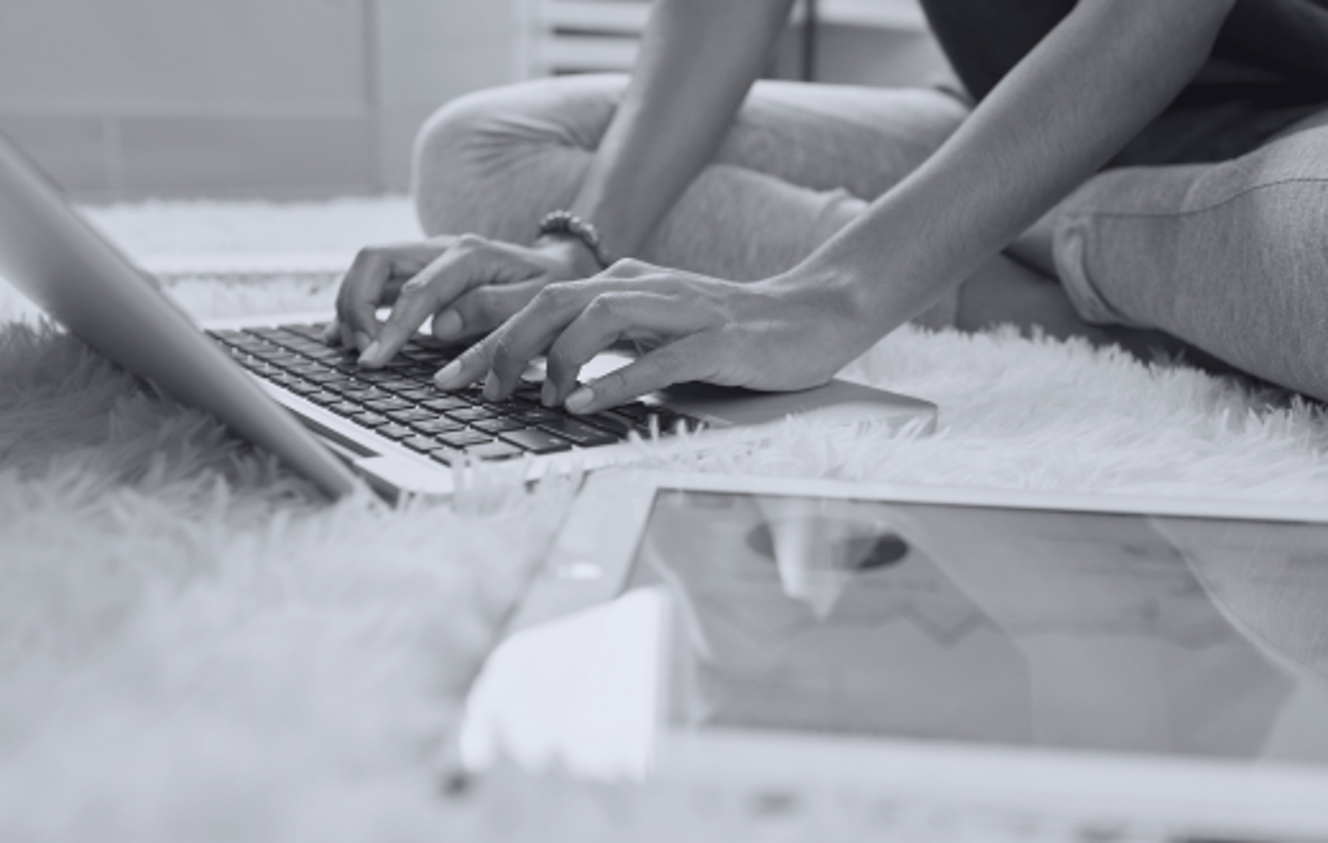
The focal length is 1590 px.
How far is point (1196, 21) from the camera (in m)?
0.82
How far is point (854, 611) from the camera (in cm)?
53.2
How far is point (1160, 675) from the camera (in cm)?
50.5
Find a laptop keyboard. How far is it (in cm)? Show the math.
Location: (432, 407)
Edges: (213, 335), (698, 427)
Apparent size = √((698 − 213)² + (427 − 335)²) = 494 px
Physical size ≈ 22.0 cm
Distance = focal length × physical size ÷ apparent size = 1590 × 22.0 ÷ 494 = 70.8 cm
